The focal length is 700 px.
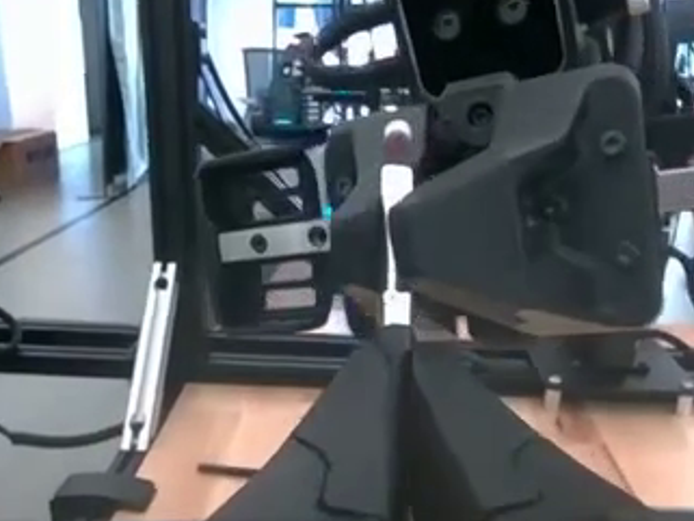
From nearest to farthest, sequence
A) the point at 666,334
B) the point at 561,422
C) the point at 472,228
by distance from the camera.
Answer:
1. the point at 472,228
2. the point at 561,422
3. the point at 666,334

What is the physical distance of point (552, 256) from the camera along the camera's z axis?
0.16 m

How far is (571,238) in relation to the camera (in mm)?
162

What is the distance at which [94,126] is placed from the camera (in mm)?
5309

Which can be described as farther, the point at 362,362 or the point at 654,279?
the point at 654,279

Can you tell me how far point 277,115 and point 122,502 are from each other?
3.74m

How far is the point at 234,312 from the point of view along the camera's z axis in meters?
0.22

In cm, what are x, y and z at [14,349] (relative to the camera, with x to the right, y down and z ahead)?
(-29.2, 7.8, 60.3)

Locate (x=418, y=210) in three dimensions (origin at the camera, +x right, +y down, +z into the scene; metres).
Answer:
(0.013, -0.009, 0.125)

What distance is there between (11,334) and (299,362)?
0.26m

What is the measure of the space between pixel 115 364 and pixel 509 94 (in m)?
0.50

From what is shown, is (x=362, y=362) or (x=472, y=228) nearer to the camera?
(x=362, y=362)

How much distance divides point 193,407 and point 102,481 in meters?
0.12

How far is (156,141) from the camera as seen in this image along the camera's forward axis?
536 mm

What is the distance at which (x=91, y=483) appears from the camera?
0.44 m

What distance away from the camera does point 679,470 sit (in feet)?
1.62

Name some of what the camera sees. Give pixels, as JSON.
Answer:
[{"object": "pale strip", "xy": [396, 186]}]

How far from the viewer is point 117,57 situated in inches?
202.14
